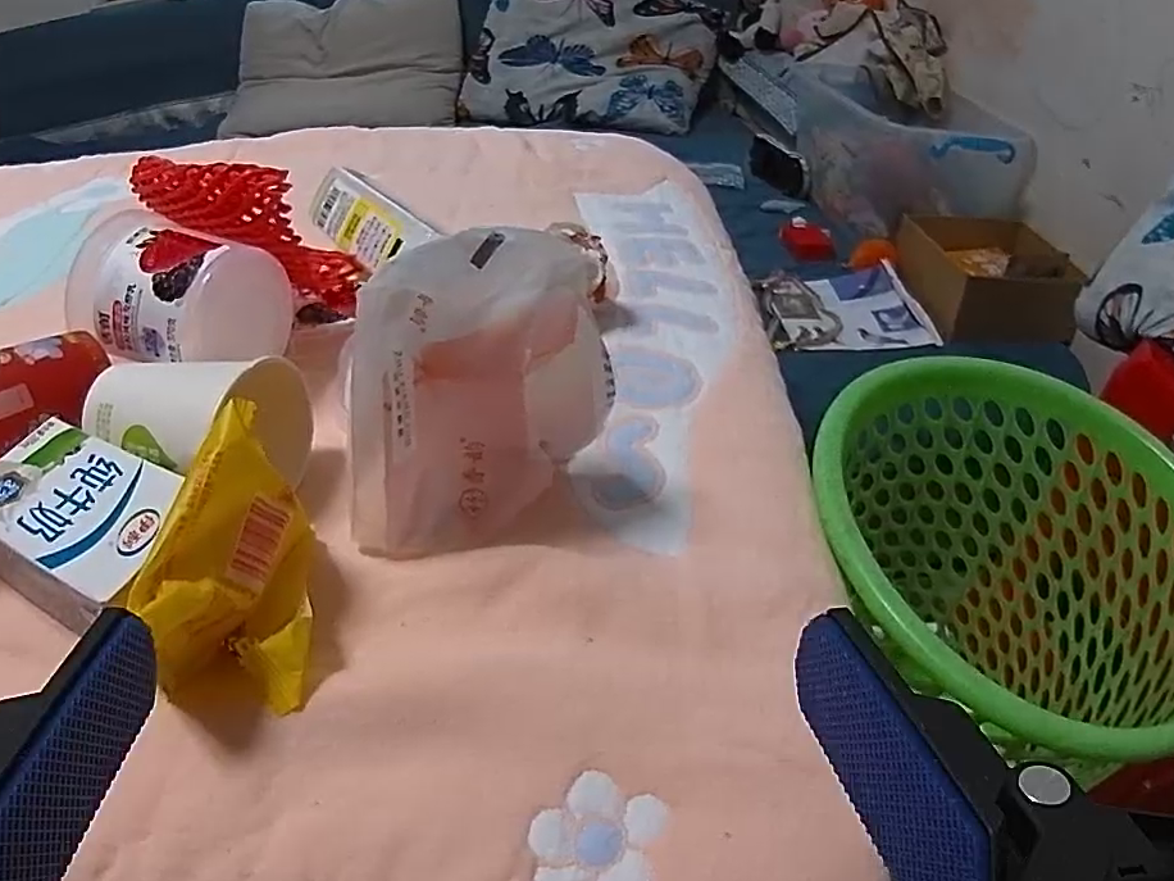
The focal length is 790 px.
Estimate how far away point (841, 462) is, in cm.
33.9
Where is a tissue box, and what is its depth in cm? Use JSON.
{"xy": [60, 516], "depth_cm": 26.5}
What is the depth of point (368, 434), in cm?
28.1
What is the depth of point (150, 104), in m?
2.031
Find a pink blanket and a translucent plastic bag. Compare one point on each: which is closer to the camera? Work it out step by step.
Pink blanket: at (551, 764), depth ≈ 23.1 cm
Translucent plastic bag: at (481, 377), depth ≈ 28.1 cm
Depths: 23.1 < 28.1
Answer: pink blanket
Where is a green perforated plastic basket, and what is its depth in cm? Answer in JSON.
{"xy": [1036, 562], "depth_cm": 42.2}
